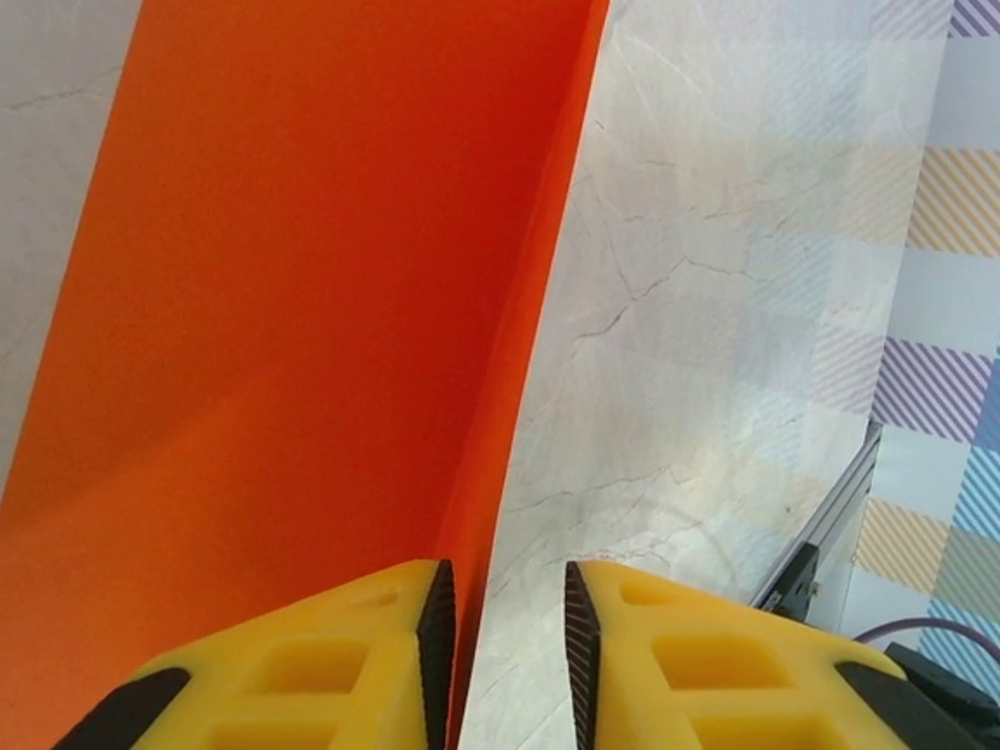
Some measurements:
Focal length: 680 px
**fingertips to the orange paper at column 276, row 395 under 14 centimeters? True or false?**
True.

